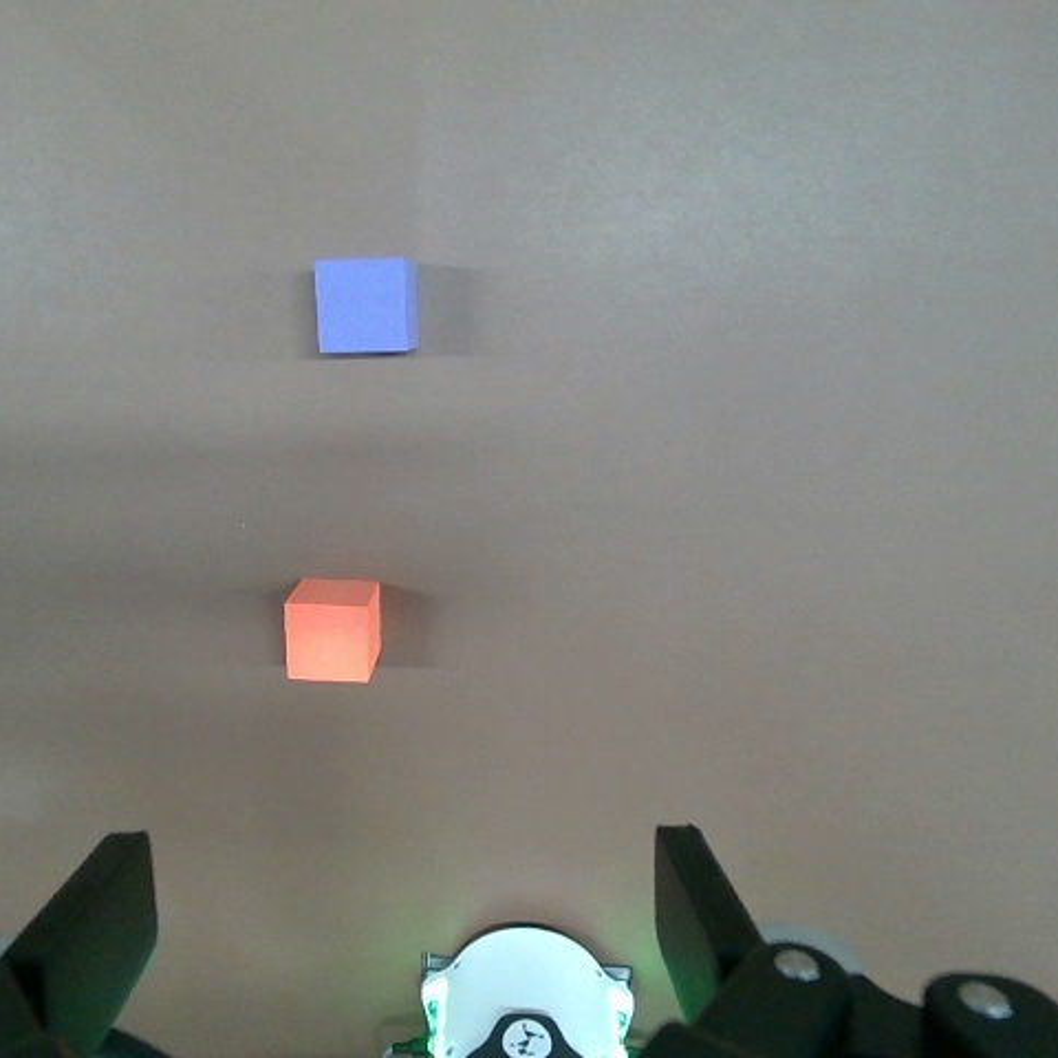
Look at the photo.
Which way, left or right, is the correct direction to pan the camera to centre the orange block seen at 331,616?

left

Which way, right or left, should the robot turn its wrist to bring the orange block seen at 331,616 to the middle of the picture?

left

Suppose the arm on whichever side of the frame is closer handles the blue block seen at 364,296. Is that the right-side arm?

no

